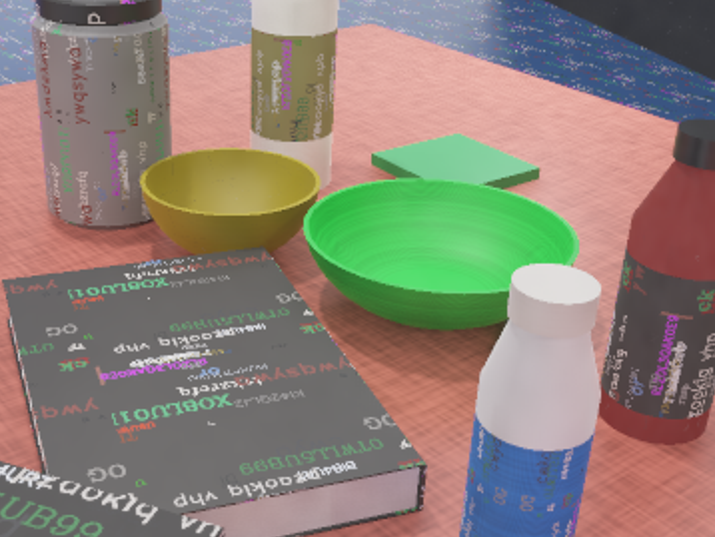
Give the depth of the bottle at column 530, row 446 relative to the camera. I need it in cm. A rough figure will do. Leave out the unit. 37
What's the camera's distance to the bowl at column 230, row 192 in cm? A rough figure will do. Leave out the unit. 72
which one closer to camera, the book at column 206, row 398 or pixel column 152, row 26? book at column 206, row 398
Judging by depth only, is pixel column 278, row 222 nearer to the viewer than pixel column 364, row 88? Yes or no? yes
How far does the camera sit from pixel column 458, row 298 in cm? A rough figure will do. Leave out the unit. 55
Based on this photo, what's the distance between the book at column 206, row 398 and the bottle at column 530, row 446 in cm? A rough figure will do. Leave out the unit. 17
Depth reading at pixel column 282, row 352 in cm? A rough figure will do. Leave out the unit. 53
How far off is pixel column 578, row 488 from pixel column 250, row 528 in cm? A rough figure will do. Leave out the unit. 13
